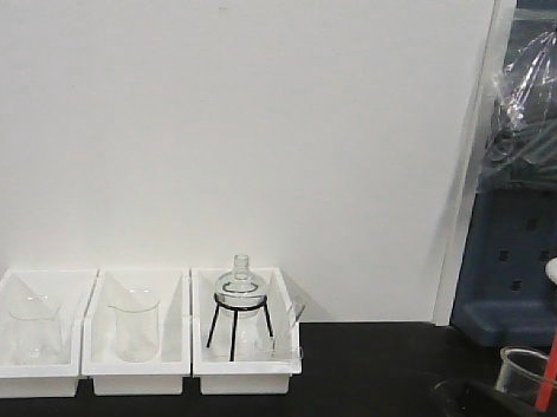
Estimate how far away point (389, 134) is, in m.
0.933
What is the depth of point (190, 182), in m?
0.952
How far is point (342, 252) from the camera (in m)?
1.001
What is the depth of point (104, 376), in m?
0.838
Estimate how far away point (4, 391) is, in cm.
85.8
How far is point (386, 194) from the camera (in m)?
0.969
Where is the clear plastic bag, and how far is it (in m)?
(532, 142), 0.851 m
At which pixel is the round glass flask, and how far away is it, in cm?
(239, 298), 89.4 cm
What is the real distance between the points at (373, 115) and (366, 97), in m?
0.030
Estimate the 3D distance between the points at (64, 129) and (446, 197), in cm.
64.1
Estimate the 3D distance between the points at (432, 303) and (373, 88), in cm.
40.3
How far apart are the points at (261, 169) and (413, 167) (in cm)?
25.0
